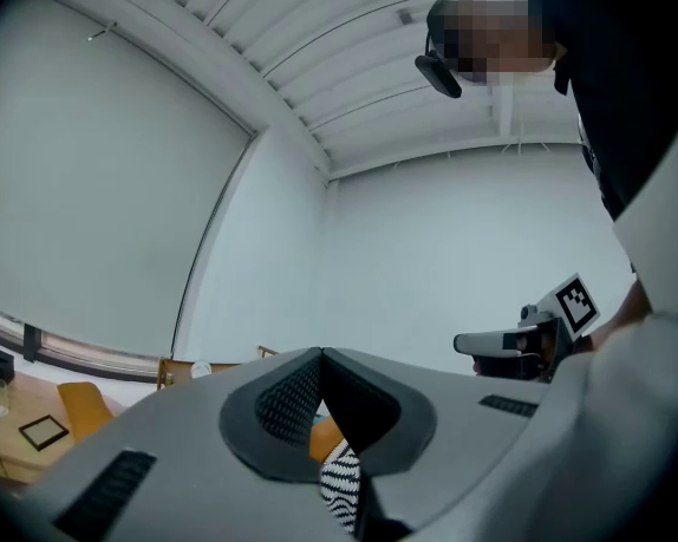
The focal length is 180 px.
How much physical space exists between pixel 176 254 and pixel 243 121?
4.138 ft

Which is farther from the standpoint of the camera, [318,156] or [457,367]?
[318,156]

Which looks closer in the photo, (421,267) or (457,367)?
(457,367)

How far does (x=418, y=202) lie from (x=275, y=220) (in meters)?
1.285

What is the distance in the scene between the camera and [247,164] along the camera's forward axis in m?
1.088

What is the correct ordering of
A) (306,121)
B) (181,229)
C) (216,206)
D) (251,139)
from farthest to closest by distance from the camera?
(306,121) → (251,139) → (216,206) → (181,229)

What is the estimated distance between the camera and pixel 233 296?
1.032m

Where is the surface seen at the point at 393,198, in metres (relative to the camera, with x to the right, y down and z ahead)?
(0.549, -0.702, 1.651)

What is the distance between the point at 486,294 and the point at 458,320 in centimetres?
27.5

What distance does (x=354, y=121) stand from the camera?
4.710ft

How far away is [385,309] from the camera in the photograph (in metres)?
1.396

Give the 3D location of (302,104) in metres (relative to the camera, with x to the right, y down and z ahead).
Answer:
(-0.310, -1.583, 1.276)

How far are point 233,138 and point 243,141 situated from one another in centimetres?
10.6

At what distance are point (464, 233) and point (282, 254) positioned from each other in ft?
4.917

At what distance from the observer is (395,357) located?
125.5 centimetres

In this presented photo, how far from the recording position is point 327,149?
1.789 m

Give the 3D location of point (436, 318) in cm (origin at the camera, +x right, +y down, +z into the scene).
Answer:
(71.2, 34.8, 122.0)

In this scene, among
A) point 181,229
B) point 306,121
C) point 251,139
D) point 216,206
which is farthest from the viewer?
point 306,121

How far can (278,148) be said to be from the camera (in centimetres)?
132.0

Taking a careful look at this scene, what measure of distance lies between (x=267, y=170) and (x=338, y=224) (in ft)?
2.902

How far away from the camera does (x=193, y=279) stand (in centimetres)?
90.0

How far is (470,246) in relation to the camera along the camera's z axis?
1241 mm

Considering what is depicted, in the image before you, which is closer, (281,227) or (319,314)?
(281,227)
